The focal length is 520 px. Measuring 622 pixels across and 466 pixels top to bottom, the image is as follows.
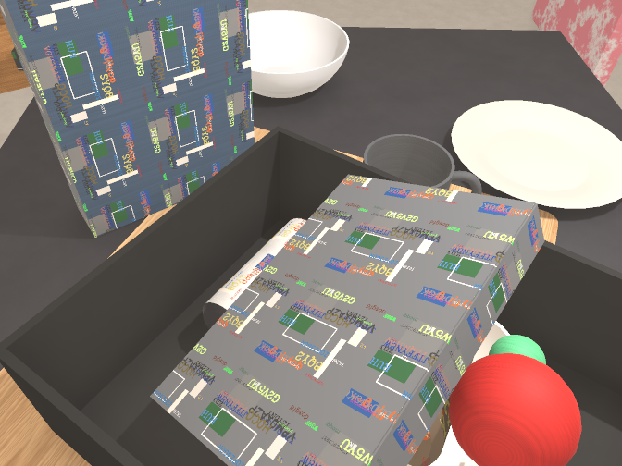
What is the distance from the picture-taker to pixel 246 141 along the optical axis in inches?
23.28

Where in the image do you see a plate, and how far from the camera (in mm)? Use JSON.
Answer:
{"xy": [543, 154], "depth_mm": 669}

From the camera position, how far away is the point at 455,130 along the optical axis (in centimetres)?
67.3

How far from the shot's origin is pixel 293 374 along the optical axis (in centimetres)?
29.3

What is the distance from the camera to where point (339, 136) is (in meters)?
0.69

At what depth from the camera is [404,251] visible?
0.33 m

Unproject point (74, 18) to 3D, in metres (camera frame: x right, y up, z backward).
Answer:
(-0.185, 0.169, -0.400)

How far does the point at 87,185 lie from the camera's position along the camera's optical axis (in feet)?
1.64

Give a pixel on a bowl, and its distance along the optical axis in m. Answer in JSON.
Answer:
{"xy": [293, 52], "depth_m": 0.815}

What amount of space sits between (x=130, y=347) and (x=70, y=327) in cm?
8.0

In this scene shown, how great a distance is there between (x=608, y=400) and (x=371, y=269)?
0.865 ft

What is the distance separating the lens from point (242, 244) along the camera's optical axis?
0.52 meters

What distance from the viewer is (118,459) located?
274 millimetres

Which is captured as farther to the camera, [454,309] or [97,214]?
[97,214]

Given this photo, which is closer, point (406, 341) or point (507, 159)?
point (406, 341)

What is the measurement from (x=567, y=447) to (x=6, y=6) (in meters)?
0.46

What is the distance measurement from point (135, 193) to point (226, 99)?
0.14 metres

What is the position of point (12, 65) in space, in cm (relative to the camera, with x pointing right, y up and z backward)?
(-116.3, 65.5, -198.2)

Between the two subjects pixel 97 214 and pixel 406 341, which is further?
pixel 97 214
